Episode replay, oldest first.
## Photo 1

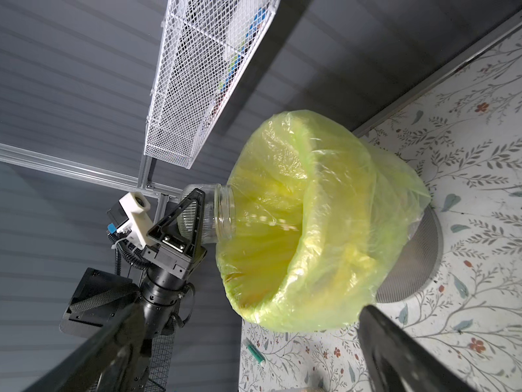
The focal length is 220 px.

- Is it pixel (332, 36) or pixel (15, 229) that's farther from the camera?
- Pixel (15, 229)
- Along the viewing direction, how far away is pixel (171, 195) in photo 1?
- 896mm
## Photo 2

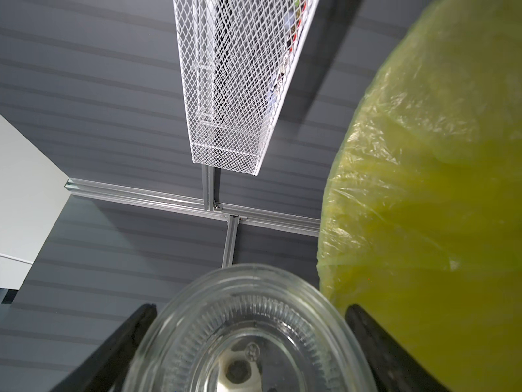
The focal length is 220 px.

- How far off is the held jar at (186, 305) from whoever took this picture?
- 75mm
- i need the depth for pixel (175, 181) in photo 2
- 657mm
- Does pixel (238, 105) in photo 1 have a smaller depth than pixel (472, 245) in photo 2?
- No
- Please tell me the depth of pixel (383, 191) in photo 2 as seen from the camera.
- 193mm
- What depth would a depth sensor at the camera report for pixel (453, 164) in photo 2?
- 172mm
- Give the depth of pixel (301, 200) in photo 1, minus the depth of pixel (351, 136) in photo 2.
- 226mm
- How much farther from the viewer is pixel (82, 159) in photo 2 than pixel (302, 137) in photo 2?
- 137mm
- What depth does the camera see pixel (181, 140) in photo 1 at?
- 535mm
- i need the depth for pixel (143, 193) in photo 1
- 857mm
